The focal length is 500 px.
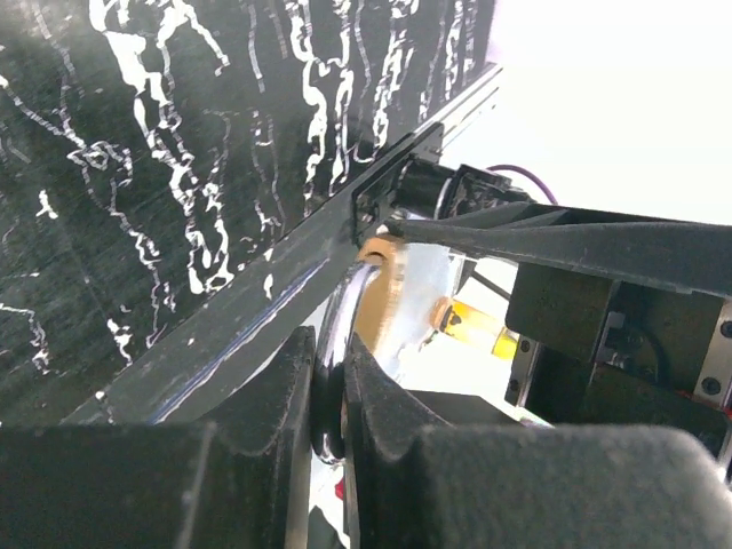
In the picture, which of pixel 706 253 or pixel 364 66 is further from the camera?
pixel 364 66

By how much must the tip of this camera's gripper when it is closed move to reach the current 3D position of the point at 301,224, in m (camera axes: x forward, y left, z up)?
(0.293, 0.046, 0.064)

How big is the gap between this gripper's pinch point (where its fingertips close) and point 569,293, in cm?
11.8

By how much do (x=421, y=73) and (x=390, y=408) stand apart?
50.9 cm

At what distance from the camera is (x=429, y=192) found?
546 millimetres

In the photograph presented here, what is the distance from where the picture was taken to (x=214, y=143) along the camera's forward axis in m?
0.311

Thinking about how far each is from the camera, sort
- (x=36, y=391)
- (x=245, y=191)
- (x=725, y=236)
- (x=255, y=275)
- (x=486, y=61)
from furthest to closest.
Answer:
(x=486, y=61) → (x=255, y=275) → (x=245, y=191) → (x=36, y=391) → (x=725, y=236)

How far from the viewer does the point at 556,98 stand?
0.723m

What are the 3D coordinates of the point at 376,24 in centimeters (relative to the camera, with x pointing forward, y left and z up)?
(42.0, -0.9, 21.2)

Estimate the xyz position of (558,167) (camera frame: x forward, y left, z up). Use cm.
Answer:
(77.9, -29.5, 16.4)

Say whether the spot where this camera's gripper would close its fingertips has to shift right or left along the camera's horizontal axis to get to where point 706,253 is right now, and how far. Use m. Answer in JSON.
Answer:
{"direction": "right", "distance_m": 0.116}

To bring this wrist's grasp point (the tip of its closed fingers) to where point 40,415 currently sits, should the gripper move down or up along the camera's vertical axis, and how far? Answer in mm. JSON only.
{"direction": "down", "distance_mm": 63}

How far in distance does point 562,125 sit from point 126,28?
2.154ft

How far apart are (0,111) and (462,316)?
33.60 inches

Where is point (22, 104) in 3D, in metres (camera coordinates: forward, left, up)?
(0.204, 0.149, 0.074)

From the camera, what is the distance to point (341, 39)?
386mm

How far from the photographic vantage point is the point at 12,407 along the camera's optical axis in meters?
0.255

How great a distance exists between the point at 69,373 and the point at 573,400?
272 millimetres

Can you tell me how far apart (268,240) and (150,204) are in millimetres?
132

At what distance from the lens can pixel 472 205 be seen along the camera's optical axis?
0.510m

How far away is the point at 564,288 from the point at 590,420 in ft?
0.178

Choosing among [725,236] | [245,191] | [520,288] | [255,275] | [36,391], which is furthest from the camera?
[255,275]

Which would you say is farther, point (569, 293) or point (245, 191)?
point (245, 191)

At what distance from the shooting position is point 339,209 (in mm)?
492

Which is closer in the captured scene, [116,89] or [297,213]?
[116,89]

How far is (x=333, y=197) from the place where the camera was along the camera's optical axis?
472mm

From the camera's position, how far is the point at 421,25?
1.605 ft
